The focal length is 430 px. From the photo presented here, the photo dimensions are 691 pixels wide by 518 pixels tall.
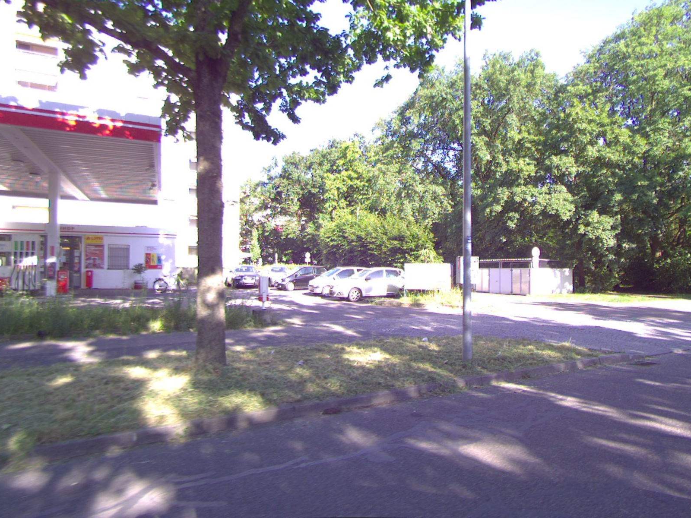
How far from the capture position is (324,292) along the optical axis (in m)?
20.9

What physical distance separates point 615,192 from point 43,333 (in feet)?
88.3

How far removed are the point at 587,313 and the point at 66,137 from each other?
56.7ft

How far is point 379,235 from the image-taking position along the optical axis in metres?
21.2

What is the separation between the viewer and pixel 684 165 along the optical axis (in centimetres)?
2601

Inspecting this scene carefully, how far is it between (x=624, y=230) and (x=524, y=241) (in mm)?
8727

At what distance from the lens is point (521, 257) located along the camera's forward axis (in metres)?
26.5

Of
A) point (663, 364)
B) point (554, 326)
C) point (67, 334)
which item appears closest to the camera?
point (663, 364)

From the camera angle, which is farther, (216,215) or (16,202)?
(16,202)

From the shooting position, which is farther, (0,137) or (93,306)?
(0,137)

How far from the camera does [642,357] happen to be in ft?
26.1

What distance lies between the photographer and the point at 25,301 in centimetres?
1013

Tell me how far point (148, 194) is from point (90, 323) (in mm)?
15002

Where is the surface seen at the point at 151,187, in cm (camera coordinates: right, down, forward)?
(-949, -334, 2121)

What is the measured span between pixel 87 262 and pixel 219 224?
65.1 ft

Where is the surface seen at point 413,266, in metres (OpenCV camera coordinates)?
(2.83, 0.32, 17.51)

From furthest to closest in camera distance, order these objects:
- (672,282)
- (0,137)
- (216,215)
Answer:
(672,282) → (0,137) → (216,215)

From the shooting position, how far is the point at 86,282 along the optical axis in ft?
72.6

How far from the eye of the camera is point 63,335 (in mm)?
8743

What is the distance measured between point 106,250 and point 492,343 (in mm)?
21157

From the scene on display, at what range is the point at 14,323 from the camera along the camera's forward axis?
29.9ft

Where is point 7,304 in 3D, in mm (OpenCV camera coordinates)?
(-7187, 940, 9306)

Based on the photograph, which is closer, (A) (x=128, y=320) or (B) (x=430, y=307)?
(A) (x=128, y=320)
